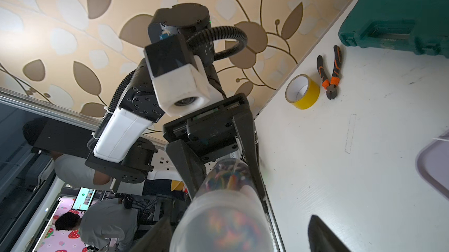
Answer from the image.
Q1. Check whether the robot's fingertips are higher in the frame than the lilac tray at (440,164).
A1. No.

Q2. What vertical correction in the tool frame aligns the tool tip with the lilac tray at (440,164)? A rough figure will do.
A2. You'd move 8cm down.

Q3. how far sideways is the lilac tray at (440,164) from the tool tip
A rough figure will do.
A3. Best guess: 32cm right.

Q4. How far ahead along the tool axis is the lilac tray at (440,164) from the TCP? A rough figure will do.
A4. Roughly 16cm ahead of the tips.

